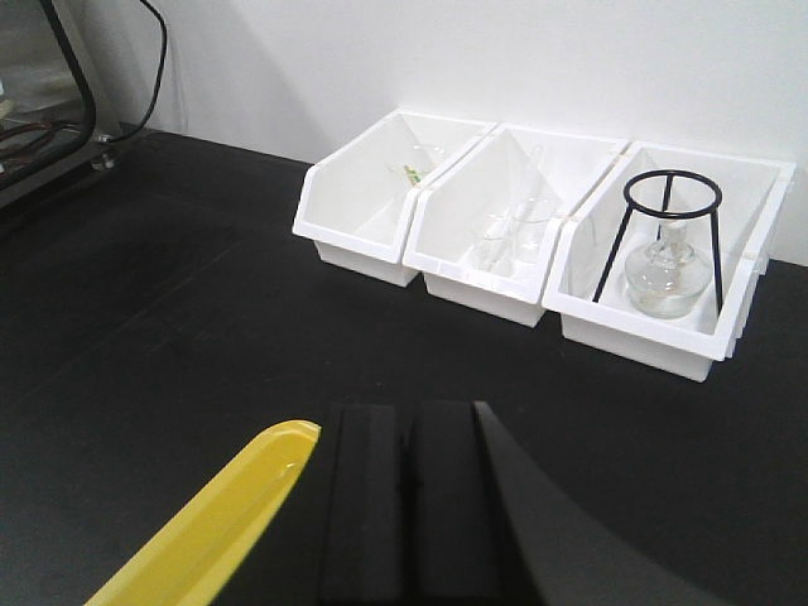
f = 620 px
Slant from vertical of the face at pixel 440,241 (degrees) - 5 deg
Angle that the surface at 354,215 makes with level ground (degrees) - 87 deg
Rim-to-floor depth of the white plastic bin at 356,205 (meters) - 0.105 m
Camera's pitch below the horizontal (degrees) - 39 deg
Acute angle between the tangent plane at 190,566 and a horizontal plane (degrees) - 54 deg
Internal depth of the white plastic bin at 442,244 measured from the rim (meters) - 0.106 m
